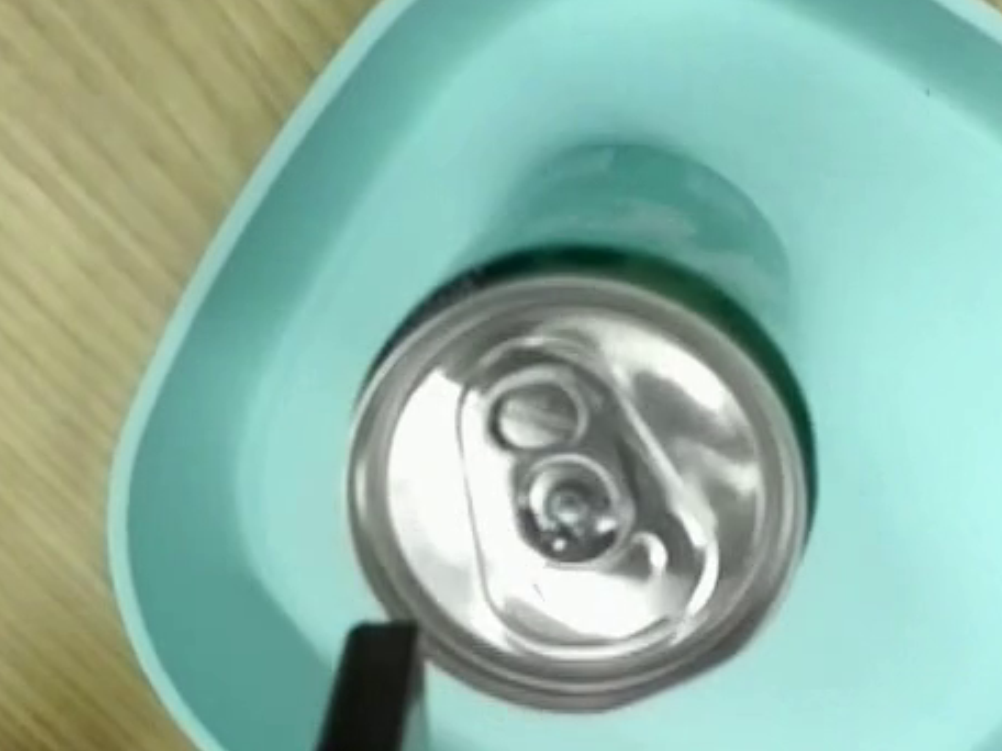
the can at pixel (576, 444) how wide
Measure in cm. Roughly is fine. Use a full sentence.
The width across the can at pixel (576, 444) works out to 5 cm.
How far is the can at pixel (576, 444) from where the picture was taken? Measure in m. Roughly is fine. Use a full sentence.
In this image, the depth of the can at pixel (576, 444) is roughly 0.18 m.
